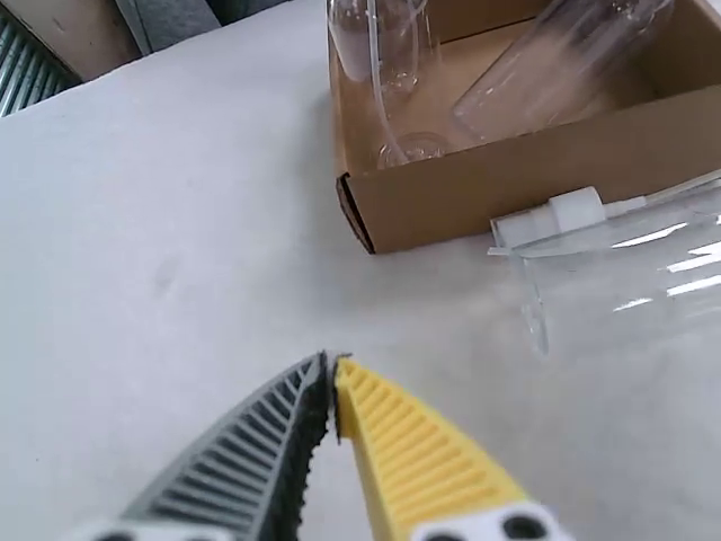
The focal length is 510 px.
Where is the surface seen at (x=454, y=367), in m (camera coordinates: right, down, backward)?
(0.041, 0.043, -0.226)

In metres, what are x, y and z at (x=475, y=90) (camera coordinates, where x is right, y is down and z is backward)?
(0.070, -0.112, -0.315)

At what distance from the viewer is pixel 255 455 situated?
9.6cm

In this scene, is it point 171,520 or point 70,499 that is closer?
point 171,520

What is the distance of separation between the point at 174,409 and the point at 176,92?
28.3 cm

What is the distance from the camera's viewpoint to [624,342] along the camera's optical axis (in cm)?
21.0

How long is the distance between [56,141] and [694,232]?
0.47 meters

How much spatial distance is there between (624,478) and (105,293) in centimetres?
28.9

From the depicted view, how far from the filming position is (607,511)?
7.16 inches

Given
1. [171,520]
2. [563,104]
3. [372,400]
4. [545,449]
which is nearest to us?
[171,520]

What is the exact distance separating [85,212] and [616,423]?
35.5 centimetres

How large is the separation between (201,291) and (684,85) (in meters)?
0.29

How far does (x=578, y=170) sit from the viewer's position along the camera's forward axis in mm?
233

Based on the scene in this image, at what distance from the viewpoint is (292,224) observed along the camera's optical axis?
310mm

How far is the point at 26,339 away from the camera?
0.997 feet

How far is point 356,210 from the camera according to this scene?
243 millimetres

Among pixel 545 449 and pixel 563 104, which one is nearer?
pixel 545 449

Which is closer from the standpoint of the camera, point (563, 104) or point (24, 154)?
point (563, 104)

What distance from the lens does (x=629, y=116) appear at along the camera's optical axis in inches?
8.38

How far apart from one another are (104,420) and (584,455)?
8.86 inches

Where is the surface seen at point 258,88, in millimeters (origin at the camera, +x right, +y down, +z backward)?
(-82, -145, -402)

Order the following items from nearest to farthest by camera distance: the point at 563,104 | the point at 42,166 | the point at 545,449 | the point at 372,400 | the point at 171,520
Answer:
the point at 171,520
the point at 372,400
the point at 545,449
the point at 563,104
the point at 42,166

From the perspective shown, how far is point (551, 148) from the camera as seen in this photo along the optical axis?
0.22 metres
